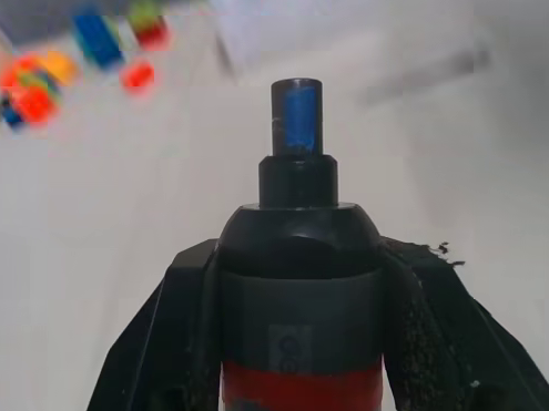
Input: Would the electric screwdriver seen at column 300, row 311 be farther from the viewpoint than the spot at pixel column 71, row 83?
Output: Nope
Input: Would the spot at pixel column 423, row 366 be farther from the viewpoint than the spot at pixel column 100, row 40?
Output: Nope
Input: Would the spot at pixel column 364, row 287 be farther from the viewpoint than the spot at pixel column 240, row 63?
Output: Nope
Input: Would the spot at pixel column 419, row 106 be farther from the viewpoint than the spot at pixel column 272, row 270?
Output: Yep
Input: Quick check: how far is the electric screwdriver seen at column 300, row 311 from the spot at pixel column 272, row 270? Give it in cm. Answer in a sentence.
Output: I get 0.9 centimetres.
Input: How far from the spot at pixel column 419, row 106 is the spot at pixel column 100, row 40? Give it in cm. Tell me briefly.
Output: Estimated: 36.0 centimetres.
